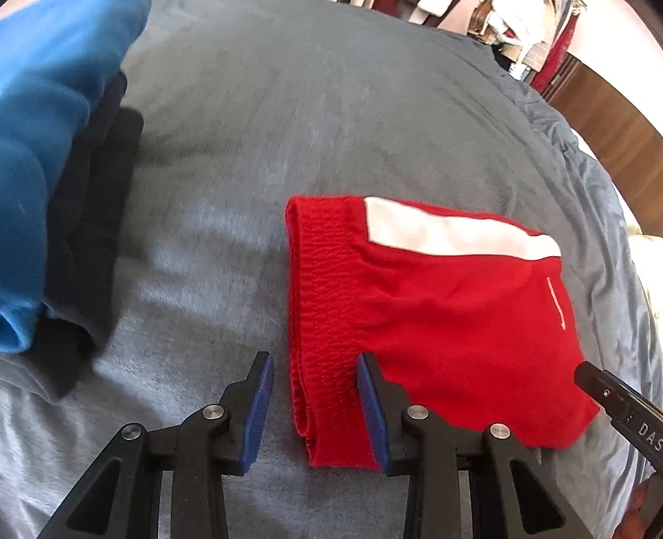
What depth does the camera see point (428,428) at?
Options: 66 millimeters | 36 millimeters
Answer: 66 millimeters
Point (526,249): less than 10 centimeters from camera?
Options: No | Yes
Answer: No
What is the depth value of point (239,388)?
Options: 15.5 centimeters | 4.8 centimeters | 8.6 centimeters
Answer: 8.6 centimeters
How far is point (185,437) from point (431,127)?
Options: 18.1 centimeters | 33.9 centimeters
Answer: 33.9 centimeters
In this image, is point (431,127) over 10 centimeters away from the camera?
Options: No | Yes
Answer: Yes
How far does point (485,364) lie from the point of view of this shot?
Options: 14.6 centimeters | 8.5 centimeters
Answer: 14.6 centimeters
